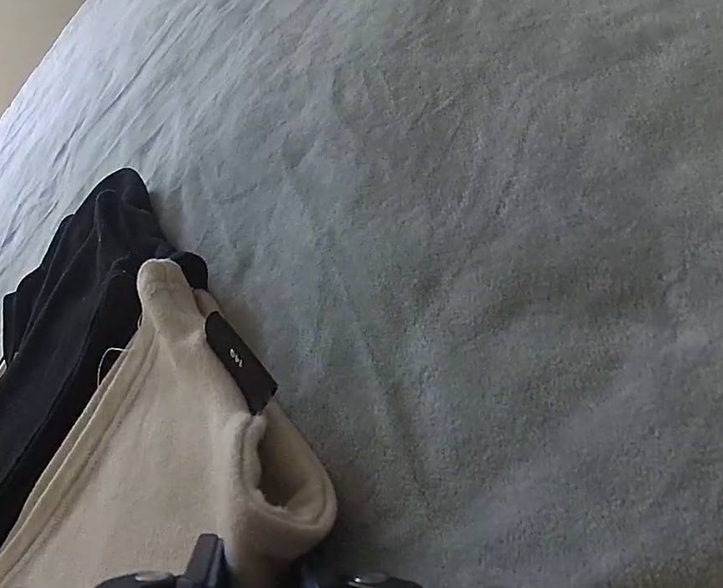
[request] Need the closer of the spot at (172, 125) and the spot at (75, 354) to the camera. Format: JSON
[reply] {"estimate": "spot at (75, 354)"}
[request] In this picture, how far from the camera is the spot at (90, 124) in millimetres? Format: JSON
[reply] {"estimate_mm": 540}
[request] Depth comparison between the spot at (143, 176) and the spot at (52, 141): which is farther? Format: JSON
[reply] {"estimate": "spot at (52, 141)"}
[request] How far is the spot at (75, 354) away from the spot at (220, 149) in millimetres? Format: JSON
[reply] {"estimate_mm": 121}
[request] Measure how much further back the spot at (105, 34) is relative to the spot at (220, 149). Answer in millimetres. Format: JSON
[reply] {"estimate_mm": 494}
